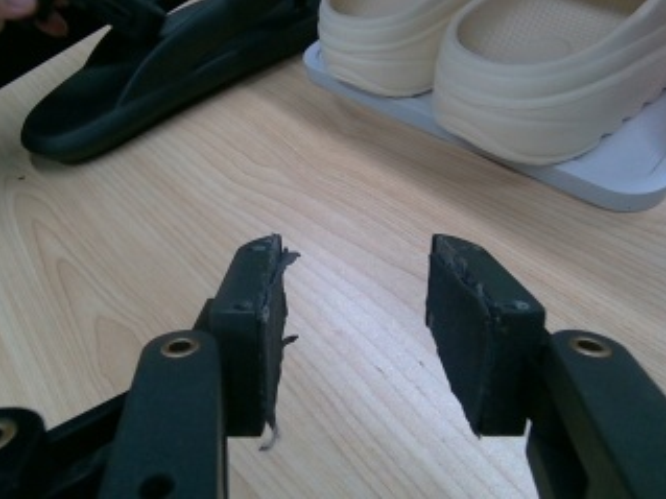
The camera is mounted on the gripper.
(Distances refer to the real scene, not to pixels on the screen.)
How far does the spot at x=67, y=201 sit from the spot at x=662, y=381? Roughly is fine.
34 centimetres.
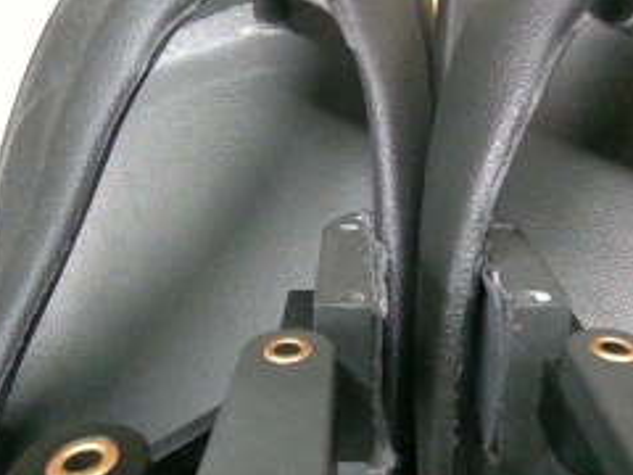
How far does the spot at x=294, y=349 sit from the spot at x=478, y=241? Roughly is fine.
3 centimetres.
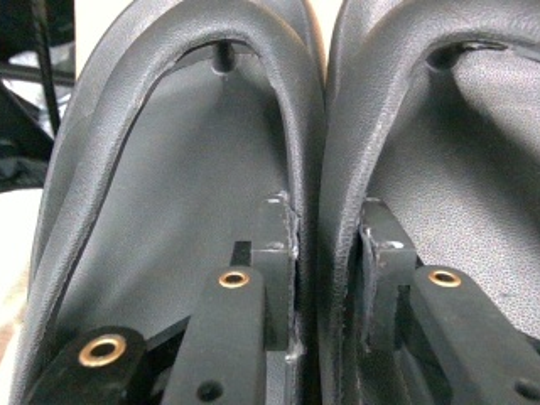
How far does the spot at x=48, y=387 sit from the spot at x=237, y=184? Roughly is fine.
12 centimetres.
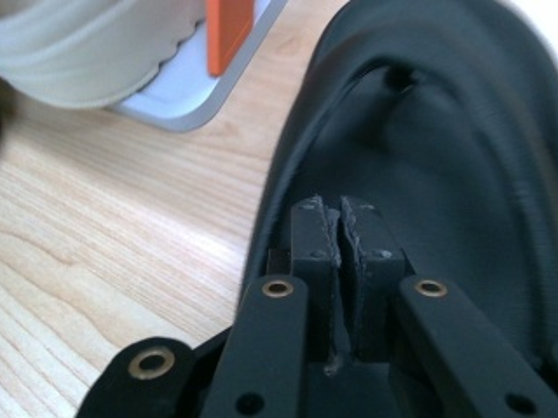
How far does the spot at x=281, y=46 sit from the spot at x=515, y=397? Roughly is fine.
20 centimetres.
